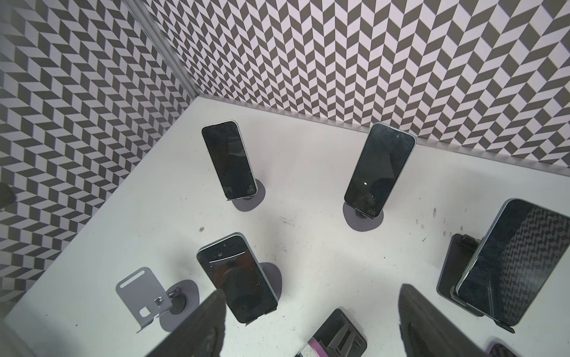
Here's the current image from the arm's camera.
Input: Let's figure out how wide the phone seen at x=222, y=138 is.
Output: 7.1 cm
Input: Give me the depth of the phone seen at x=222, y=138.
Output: 38.2 cm
